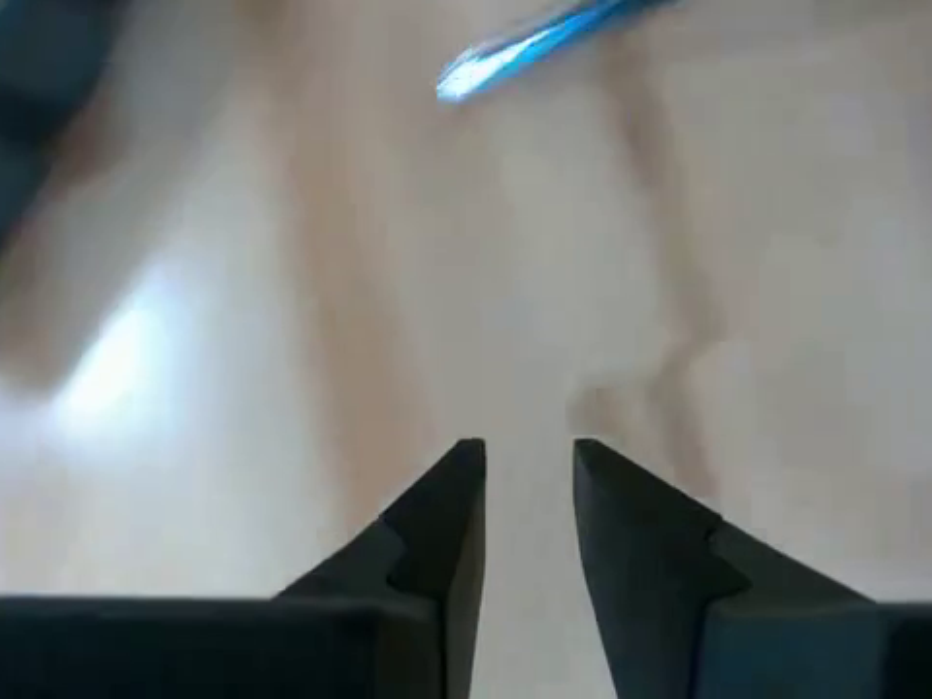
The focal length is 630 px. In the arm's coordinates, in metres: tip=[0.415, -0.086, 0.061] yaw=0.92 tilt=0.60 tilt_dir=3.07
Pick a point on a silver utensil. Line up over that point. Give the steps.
Silver utensil: at (492, 61)
Spot straight below the gripper: (599, 457)
Gap right in the image ≈ -0.027 m
Gap up in the image ≈ 0.119 m
Image right, in the arm's axes = (cos(yaw), sin(yaw)) = (cos(0.92), sin(0.92)) = (0.606, 0.796)
Image up, in the arm's axes = (-sin(yaw), cos(yaw)) = (-0.796, 0.606)
Move = gap right × image right + gap up × image up = -0.027 × (0.606, 0.796) + 0.119 × (-0.796, 0.606) = (-0.111, 0.051) m
Target = tip + move = (0.415, -0.086) + (-0.111, 0.051) = (0.304, -0.035) m
Length of the move = √((-0.111)² + 0.051²) = 0.122 m
Lined up to begin with (within 0.02 m)? 0.122 ≥ 0.02, so no
